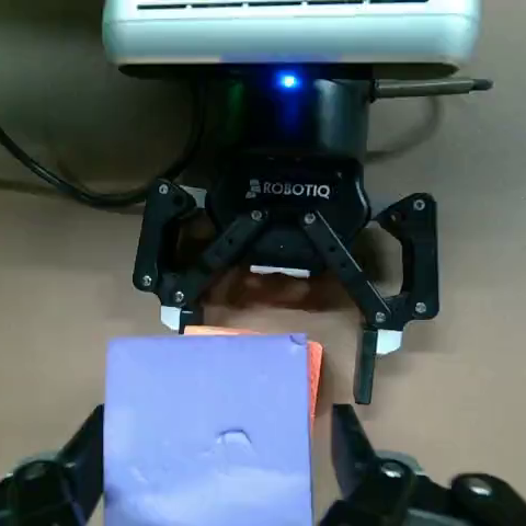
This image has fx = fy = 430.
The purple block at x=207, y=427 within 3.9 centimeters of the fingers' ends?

yes

